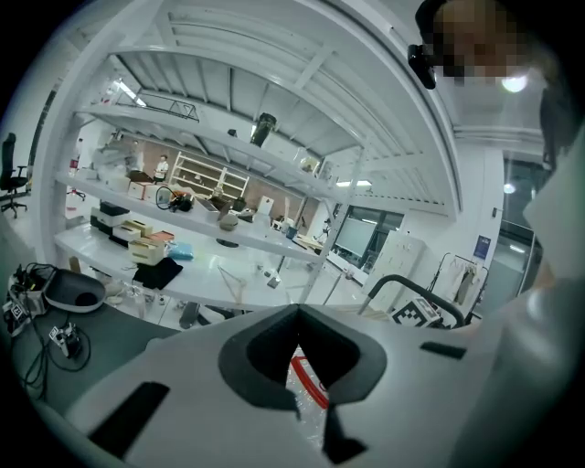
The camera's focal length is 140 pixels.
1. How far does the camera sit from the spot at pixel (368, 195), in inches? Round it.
167 in, roughly.
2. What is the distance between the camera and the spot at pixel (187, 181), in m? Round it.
Around 4.16 m.
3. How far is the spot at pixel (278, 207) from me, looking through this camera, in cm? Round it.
566 cm, roughly.
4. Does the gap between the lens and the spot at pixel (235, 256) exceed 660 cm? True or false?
false
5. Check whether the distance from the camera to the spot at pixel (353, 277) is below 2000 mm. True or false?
false
